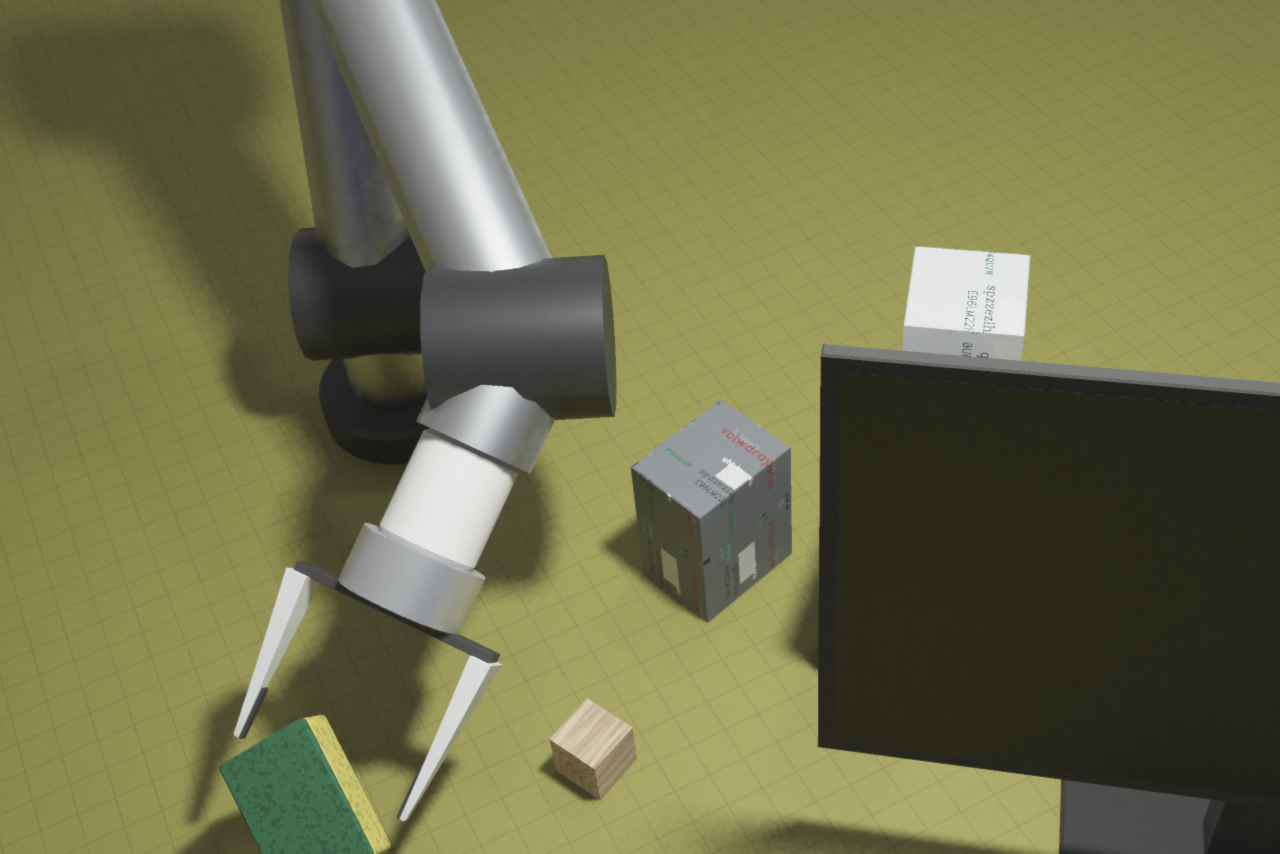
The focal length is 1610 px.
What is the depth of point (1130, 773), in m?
0.881
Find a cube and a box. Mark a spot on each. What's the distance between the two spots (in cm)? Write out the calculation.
Cube: at (593, 748), depth: about 100.0 cm
Box: at (714, 509), depth: about 103.0 cm
Difference in the image plane: about 16.6 cm
Depth difference = 103.0 - 100.0 = 3.0 cm
Total distance = sqrt(difference in the image plane^2 + depth difference^2) = sqrt(16.6^2 + 3.0^2) = 16.9 cm
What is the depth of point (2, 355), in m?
1.350
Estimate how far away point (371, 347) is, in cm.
116.0
